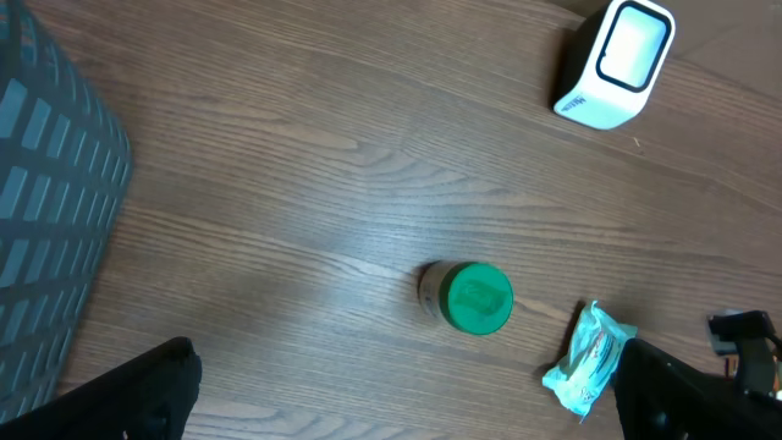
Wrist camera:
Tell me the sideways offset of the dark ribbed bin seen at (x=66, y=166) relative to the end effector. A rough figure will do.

8 inches left

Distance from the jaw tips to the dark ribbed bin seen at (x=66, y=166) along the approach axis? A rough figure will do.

about 7 inches

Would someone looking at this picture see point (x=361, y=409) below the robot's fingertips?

yes

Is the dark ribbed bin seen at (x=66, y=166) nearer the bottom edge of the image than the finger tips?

no

